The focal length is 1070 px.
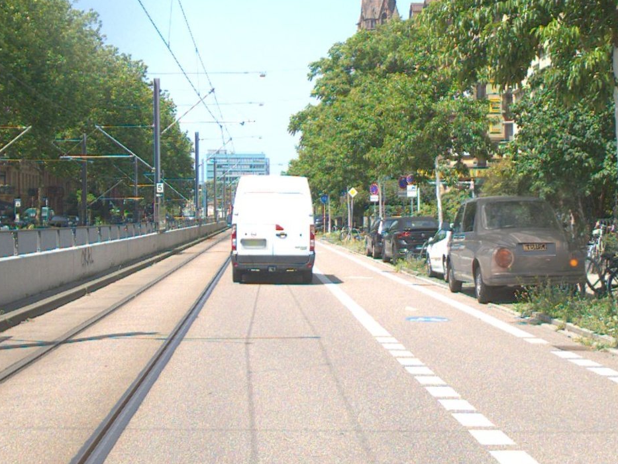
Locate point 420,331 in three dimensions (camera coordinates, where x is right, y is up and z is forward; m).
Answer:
(1.59, -1.37, 15.41)

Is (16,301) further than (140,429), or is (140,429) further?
(16,301)

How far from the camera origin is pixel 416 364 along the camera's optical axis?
1186 centimetres

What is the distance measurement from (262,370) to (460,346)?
131 inches

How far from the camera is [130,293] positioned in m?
23.2

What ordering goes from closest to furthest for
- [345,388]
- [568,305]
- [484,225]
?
1. [345,388]
2. [568,305]
3. [484,225]

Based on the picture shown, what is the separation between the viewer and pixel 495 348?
44.3 ft

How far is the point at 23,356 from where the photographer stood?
1258cm

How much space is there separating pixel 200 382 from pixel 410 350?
355cm

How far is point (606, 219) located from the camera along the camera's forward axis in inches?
1213

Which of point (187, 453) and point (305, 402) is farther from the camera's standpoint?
point (305, 402)

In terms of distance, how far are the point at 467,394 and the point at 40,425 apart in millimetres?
3938

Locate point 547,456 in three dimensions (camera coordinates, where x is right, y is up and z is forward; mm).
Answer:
(1618, -1450, 7313)

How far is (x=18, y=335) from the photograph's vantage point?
14.7 metres

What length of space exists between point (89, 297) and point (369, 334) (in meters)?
8.67

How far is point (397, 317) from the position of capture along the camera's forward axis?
17.7 metres

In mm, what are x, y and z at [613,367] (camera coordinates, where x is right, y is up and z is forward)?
(3342, -1414, 11826)

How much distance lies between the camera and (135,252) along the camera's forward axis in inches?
1413

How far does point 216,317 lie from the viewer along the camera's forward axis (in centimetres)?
1735

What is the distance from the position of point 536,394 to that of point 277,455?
11.9ft

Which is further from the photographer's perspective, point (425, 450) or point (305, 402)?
point (305, 402)

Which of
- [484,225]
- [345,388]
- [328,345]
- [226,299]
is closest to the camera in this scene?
[345,388]

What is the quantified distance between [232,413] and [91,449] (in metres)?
1.52
